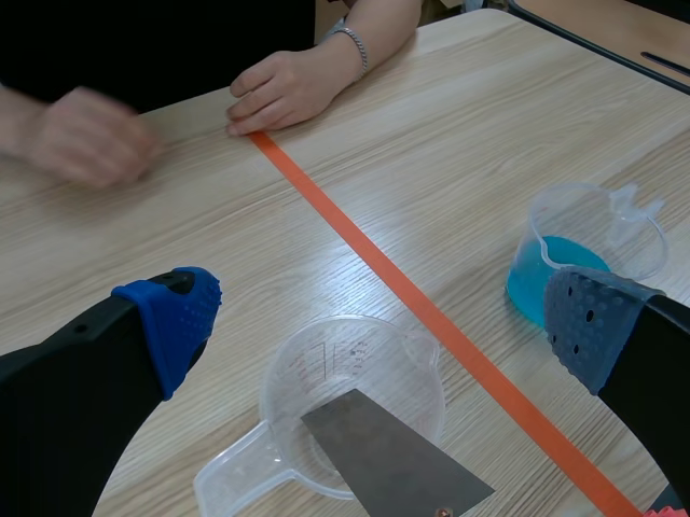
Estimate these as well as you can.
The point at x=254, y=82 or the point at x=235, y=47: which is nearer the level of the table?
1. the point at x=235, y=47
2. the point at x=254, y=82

1

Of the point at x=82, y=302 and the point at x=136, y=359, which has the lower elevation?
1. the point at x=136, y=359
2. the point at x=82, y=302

2

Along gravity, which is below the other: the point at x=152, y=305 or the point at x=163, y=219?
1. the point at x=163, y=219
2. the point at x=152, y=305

1

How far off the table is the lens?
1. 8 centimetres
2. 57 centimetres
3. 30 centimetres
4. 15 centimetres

3

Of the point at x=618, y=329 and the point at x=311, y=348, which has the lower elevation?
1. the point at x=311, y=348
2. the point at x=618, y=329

1

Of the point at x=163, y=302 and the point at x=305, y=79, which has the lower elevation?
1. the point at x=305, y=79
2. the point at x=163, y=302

1

